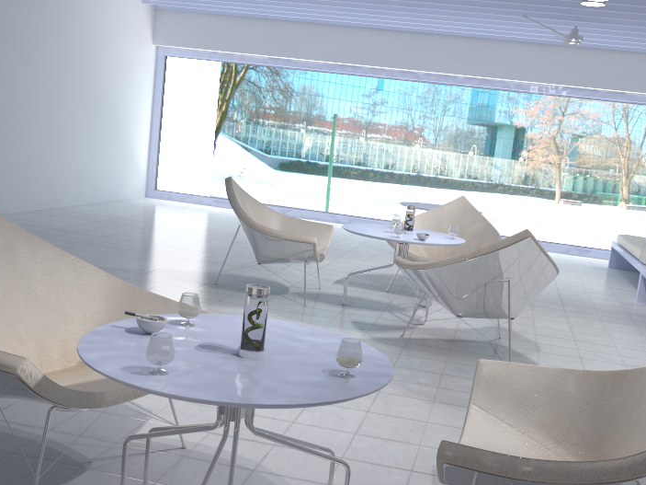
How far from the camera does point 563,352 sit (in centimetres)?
482

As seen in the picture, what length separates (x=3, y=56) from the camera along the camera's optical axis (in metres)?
7.73

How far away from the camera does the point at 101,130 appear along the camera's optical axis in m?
9.71

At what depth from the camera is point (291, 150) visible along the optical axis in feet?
40.3

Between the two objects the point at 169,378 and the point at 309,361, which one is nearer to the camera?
the point at 169,378

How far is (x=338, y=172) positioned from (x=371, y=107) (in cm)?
107

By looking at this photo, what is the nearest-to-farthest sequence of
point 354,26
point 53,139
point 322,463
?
1. point 322,463
2. point 53,139
3. point 354,26

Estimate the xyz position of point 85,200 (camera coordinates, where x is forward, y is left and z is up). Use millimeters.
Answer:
(9568, 2755, 489)

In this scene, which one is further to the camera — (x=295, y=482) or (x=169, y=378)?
(x=295, y=482)

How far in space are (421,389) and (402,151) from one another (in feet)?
27.6

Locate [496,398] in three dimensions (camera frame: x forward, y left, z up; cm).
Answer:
(250, -54, -48)

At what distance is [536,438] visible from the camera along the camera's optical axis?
239cm

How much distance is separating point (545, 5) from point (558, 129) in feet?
14.4

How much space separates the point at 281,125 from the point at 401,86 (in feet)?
6.15

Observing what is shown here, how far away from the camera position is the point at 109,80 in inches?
384

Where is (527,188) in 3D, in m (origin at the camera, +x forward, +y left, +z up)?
(11.57, -2.91, 0.77)

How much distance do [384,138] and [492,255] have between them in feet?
25.9

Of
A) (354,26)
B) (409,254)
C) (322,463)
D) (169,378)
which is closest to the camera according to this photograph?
(169,378)

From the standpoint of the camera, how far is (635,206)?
11256 millimetres

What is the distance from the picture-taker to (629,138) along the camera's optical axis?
36.7ft

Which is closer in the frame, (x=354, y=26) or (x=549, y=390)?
(x=549, y=390)

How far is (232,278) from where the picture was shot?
6.02 metres

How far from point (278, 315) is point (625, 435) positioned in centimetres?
295
